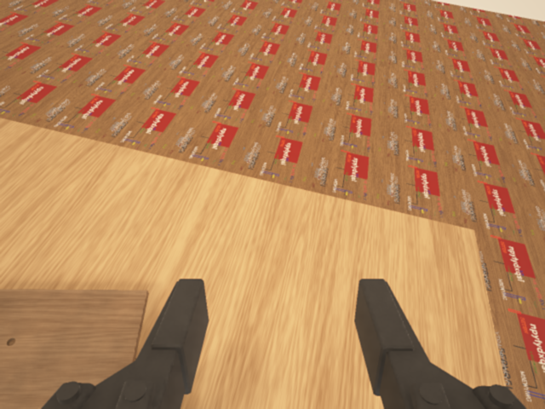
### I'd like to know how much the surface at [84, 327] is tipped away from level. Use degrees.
0°

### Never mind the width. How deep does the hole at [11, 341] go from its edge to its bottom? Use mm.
6 millimetres

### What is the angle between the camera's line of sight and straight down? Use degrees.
41°

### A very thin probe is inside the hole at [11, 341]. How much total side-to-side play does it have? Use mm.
10 millimetres

